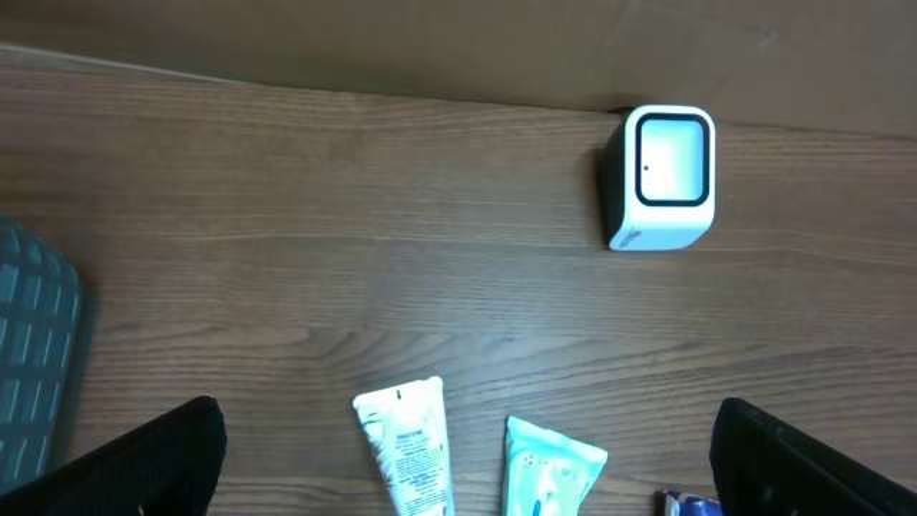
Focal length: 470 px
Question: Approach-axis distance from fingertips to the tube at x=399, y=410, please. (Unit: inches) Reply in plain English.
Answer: The gripper's remaining advance to be level with the tube at x=399, y=410 is 8.6 inches.

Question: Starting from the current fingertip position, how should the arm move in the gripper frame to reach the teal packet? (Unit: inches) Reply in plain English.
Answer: To touch the teal packet, the robot must shift its gripper 3.2 inches to the right, 9.9 inches down and 7.9 inches forward.

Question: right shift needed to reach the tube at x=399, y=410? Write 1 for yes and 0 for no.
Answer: 0

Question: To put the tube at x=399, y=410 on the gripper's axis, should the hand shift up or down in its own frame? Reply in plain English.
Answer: To aim directly at the tube at x=399, y=410, the end effector must shift, in its own frame, down.

